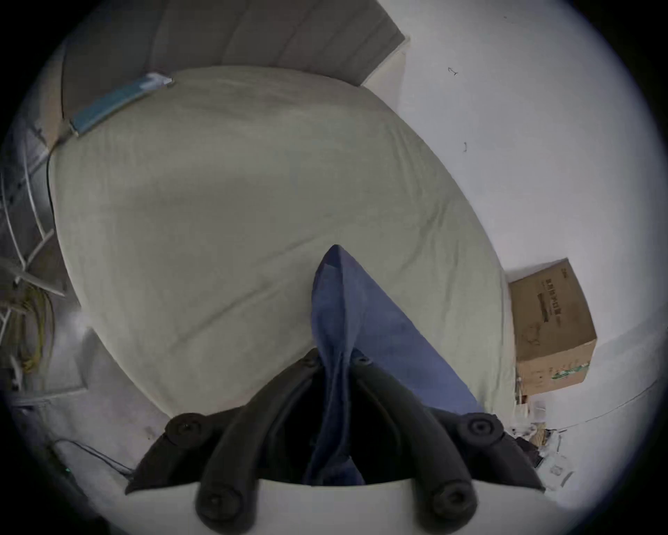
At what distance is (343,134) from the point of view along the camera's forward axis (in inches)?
12.10

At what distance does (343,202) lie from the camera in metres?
0.230

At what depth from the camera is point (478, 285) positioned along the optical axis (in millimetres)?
449

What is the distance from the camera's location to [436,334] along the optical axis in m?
0.249

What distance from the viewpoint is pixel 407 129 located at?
706 millimetres

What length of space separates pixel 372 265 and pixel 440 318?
0.154 metres

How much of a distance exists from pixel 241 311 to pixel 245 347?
0.082ft

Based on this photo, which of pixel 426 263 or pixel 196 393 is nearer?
pixel 196 393

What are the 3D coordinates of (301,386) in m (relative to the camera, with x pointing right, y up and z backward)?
(-0.014, -0.049, -0.073)

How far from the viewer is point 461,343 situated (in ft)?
0.950

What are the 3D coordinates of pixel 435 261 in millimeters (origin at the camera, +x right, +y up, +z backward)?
(177, 12, -319)

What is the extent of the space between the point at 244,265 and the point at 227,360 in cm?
6.9

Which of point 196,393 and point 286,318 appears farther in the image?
point 286,318

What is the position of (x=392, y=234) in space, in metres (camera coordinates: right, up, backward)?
(0.082, 0.047, -0.267)

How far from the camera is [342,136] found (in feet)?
0.994

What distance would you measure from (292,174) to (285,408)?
0.211 m

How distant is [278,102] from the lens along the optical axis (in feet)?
0.800

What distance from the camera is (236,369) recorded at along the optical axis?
10.9 cm

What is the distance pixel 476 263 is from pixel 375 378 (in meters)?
0.604

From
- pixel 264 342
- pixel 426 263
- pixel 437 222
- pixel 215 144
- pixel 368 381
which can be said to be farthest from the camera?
pixel 437 222

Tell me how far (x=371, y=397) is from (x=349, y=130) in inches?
16.44

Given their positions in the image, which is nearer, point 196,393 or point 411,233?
point 196,393

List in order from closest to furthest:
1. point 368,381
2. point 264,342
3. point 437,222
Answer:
point 368,381
point 264,342
point 437,222
